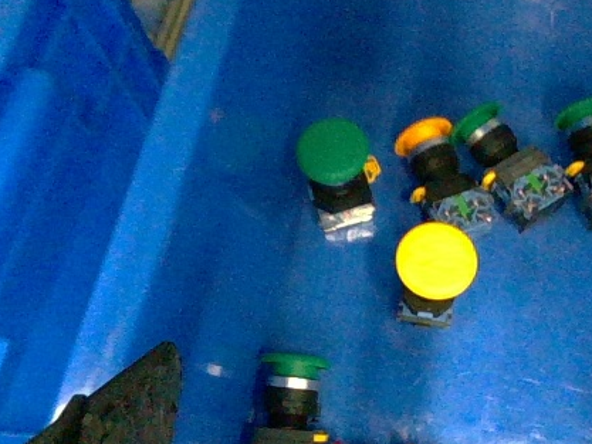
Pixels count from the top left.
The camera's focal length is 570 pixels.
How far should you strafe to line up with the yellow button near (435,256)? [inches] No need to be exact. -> About 1 inch right.
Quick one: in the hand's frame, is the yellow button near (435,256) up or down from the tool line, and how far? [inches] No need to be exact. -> Shift 3 inches down.
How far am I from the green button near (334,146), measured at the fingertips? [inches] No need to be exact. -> The green button near (334,146) is 8 inches away.
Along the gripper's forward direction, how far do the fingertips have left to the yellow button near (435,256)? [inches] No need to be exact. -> 6 inches ahead.
